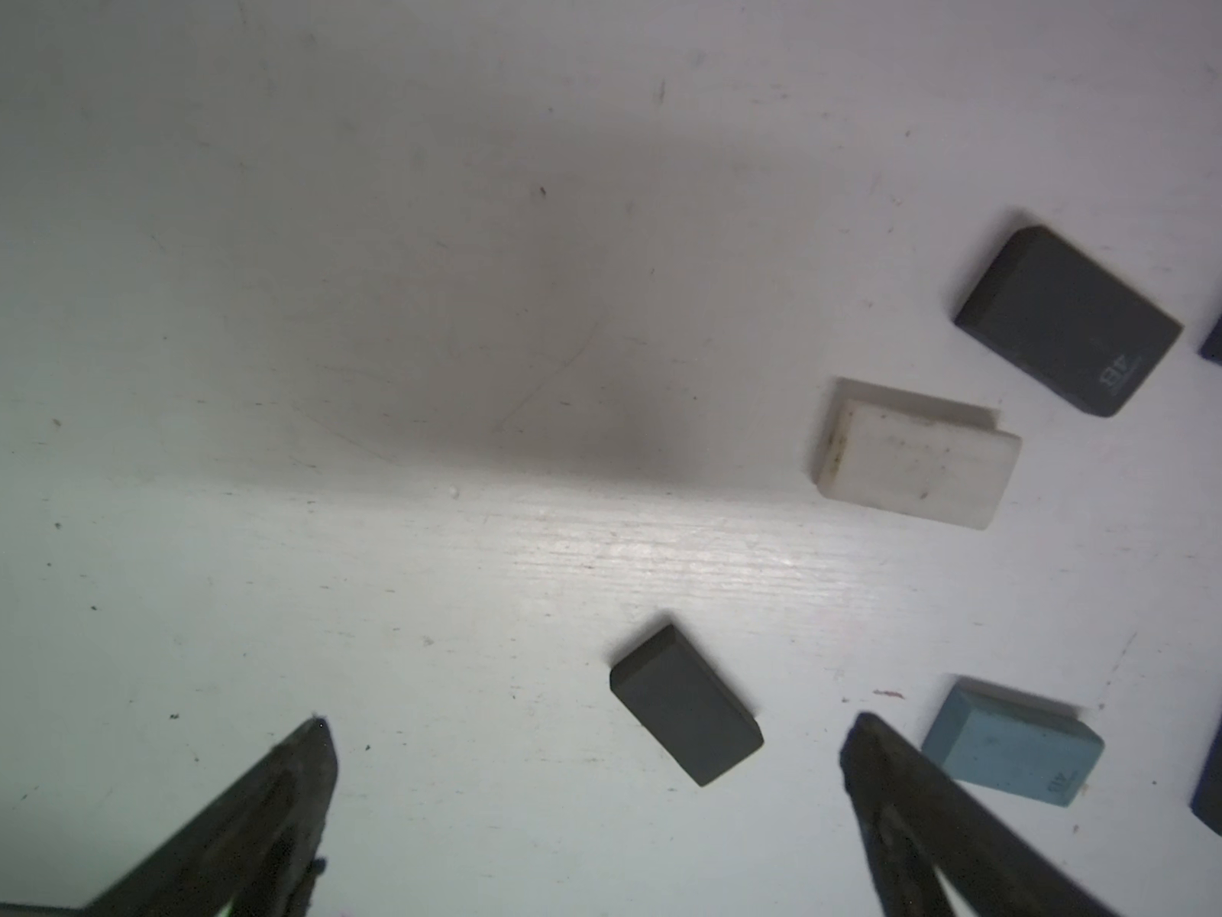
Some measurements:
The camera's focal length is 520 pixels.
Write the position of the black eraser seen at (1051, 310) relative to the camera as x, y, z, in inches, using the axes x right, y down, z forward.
[4.3, -1.2, 4.8]
